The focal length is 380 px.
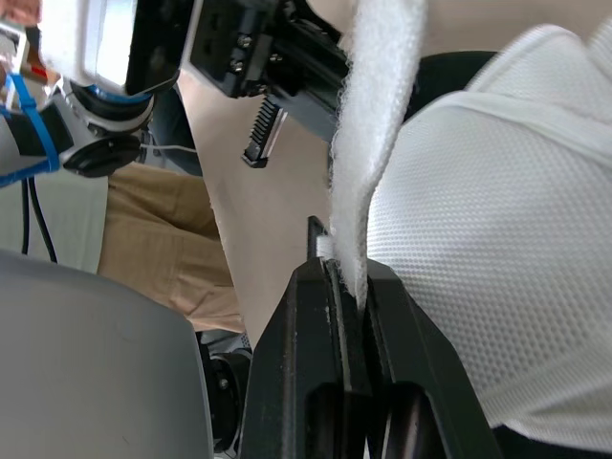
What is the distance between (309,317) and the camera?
0.207ft

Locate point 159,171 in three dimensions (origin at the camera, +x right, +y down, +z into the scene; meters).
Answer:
(-0.321, -0.130, 0.803)

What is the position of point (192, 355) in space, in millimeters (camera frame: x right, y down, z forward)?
(-93, 100, 300)

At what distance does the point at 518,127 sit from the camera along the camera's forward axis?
9.7 cm

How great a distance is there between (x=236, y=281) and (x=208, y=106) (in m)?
0.178

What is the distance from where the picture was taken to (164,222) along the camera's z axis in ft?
2.487

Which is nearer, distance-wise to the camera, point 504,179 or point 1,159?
point 504,179

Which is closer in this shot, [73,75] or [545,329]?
[545,329]

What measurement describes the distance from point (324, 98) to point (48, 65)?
9.4 centimetres

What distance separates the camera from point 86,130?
28.2 cm

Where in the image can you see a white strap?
[373, 124]

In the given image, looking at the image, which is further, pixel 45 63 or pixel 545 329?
pixel 45 63

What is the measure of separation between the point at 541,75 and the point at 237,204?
212 mm

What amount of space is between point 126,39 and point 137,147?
0.236 meters

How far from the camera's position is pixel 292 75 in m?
0.156

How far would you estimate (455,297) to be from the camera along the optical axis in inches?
3.51

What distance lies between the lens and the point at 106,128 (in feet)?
0.906

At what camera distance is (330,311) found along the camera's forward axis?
0.065 metres
